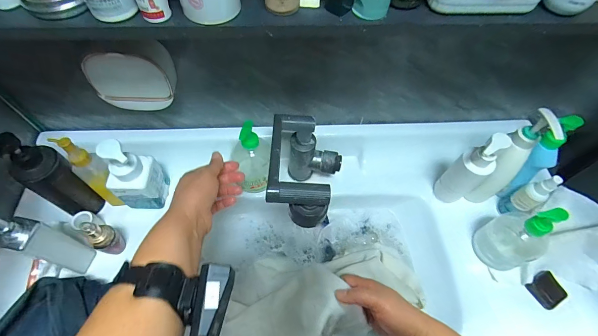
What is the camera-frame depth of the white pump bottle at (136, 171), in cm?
51.8
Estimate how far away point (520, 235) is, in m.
0.465
